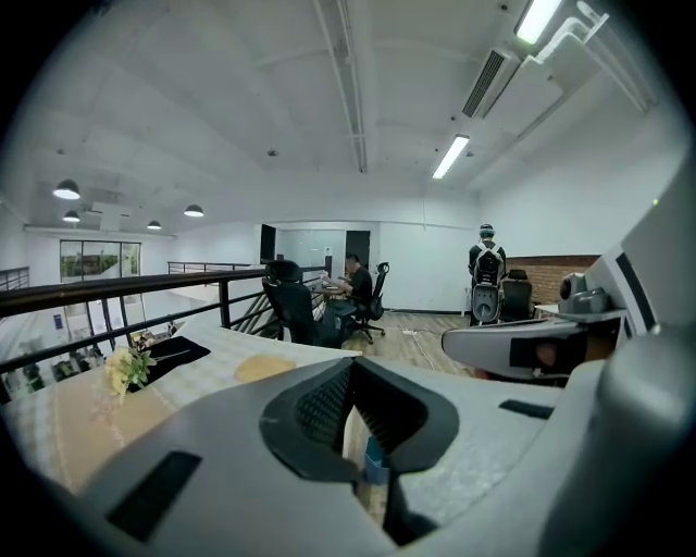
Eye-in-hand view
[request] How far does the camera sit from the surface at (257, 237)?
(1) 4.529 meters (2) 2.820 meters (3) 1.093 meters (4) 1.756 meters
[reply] 1
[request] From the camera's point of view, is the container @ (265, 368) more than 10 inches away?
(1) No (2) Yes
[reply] 2
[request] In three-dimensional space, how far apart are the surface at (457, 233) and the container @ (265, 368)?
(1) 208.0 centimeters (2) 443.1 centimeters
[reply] 2
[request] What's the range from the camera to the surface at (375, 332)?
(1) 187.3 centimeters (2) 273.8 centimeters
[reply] 2
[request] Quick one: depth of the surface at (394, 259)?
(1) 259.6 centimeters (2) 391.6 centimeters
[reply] 2
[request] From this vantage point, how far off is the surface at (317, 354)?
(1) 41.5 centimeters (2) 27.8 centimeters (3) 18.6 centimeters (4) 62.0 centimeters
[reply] 4
